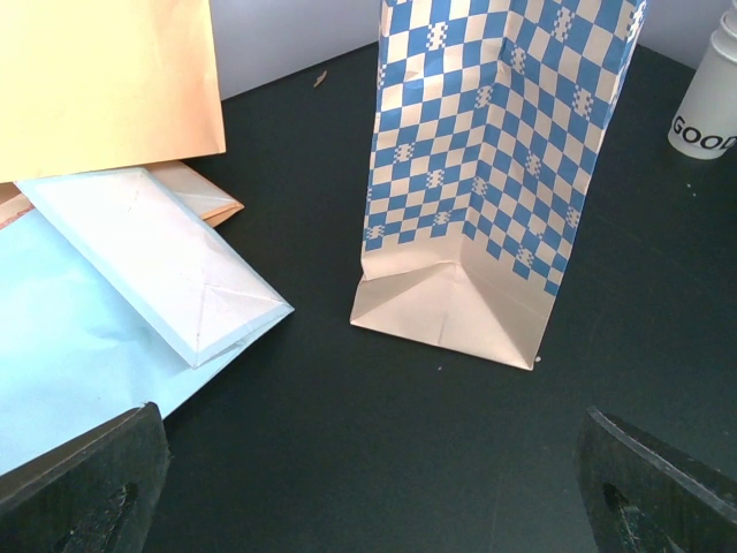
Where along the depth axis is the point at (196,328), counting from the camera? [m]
0.324m.
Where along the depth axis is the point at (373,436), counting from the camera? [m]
0.329m.
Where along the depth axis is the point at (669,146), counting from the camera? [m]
0.514m.
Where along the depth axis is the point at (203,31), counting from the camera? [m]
0.408m.
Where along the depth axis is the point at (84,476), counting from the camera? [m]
0.070m.
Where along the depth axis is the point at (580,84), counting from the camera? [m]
0.189m.
